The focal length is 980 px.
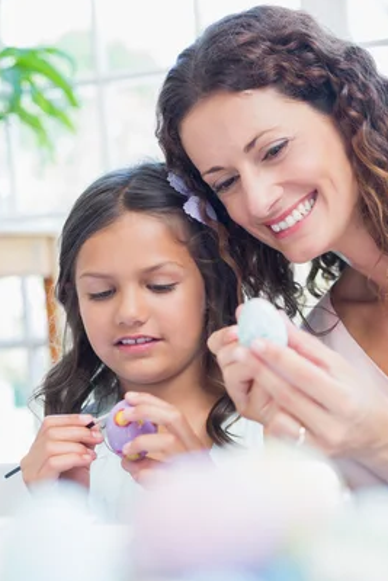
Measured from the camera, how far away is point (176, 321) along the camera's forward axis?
119 cm

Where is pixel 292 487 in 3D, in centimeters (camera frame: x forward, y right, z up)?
(45, 5, -9)

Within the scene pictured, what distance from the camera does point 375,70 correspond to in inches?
50.7

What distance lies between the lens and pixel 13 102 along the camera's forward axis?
246 cm

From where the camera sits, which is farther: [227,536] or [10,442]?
[10,442]

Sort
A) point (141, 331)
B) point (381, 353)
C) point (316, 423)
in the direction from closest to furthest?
point (316, 423), point (141, 331), point (381, 353)

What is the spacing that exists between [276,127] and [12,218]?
1.90m

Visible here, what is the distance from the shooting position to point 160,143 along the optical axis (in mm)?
1284

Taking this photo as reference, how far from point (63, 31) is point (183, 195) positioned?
163cm

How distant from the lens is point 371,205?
1245mm

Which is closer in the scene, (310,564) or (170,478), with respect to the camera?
(310,564)

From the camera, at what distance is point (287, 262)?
1.44 metres

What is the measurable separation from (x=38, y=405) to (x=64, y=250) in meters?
1.28

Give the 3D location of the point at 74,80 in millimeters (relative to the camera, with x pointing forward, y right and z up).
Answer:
(2792, -339, 597)

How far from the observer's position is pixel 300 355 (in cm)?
81

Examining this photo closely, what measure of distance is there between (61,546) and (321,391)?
0.37m

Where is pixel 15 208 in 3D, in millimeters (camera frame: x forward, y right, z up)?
(2916, -533, 245)

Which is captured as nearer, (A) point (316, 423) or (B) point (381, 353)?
(A) point (316, 423)

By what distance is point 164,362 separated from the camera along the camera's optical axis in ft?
3.94

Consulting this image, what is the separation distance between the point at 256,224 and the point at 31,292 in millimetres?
1815

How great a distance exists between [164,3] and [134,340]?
169cm

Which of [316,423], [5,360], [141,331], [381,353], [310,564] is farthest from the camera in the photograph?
[5,360]

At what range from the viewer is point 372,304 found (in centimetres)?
147
